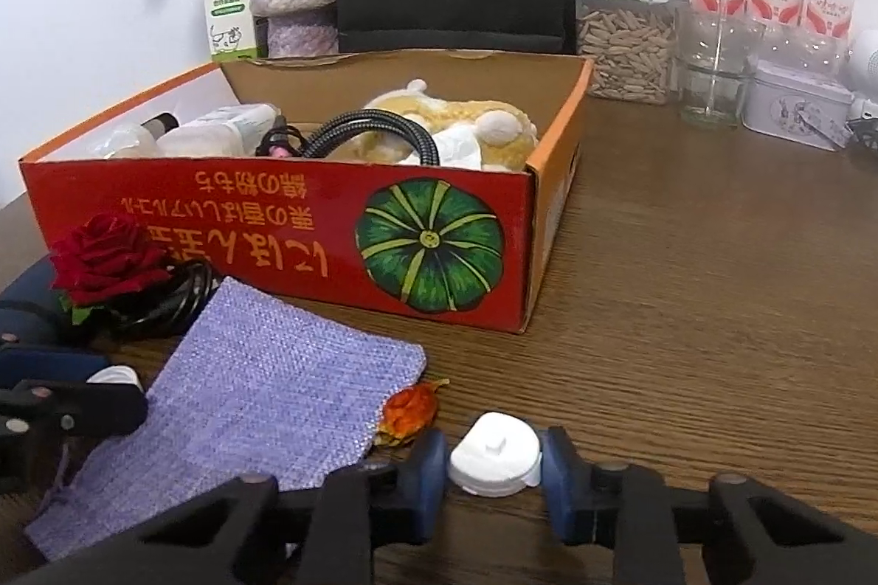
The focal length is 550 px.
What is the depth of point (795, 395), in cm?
19.5
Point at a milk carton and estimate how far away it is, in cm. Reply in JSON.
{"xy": [232, 27], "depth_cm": 59.2}
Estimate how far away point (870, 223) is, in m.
0.32
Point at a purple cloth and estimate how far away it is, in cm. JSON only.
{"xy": [268, 386], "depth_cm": 19.2}
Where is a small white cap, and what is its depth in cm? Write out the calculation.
Position in the image: (498, 457)
Edge pixels: (495, 412), (495, 496)
Size in pixels = 496 - 412 = 84 px
Physical size ≈ 2.4 cm
Depth = focal length × physical size / size in pixels = 550 × 2.4 / 84 = 15.7 cm
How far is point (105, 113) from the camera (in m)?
0.30
